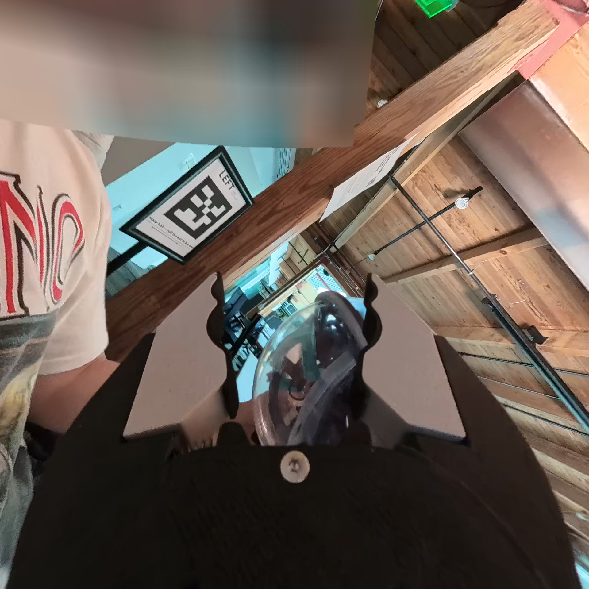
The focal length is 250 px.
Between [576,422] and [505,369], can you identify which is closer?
[576,422]

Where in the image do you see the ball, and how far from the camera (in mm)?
[302,366], 146 mm

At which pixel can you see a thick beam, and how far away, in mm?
[350,159], 948 mm

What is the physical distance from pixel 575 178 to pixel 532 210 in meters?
0.34

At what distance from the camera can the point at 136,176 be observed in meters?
2.73

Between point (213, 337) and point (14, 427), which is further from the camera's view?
point (14, 427)

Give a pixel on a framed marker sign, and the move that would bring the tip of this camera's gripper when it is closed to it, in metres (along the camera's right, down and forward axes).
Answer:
(194, 204), offset (-0.264, -0.224, 0.500)

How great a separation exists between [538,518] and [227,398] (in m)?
0.07

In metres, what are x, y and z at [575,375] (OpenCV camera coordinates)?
(3.322, 0.953, 2.923)

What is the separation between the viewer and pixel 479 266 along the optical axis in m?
3.04

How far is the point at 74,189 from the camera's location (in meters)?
0.23

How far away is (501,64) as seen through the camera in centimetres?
106.7

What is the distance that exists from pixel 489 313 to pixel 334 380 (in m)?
4.26

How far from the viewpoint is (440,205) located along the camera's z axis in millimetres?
2944

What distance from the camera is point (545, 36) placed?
1.14 meters

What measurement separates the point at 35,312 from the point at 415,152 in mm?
2994

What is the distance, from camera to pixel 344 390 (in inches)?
4.96

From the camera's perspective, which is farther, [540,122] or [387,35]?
[387,35]

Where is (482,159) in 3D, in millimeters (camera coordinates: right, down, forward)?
(946, -679, 1244)

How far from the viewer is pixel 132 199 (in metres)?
2.94
